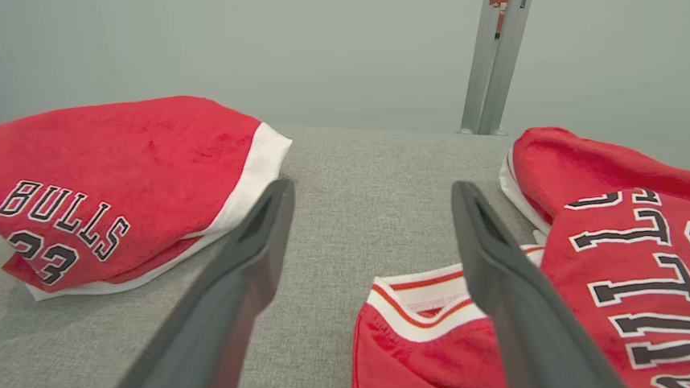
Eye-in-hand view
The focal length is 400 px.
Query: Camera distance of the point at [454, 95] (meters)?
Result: ~0.704 metres.
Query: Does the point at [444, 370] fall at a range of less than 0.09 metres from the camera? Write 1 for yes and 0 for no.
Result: 0
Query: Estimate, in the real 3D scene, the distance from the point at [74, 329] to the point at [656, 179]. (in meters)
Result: ~0.375 metres.
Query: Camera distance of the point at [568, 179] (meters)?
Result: ~0.259 metres.
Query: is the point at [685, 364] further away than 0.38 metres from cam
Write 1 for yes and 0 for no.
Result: 0
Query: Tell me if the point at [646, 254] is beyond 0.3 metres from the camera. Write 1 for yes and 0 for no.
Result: 0
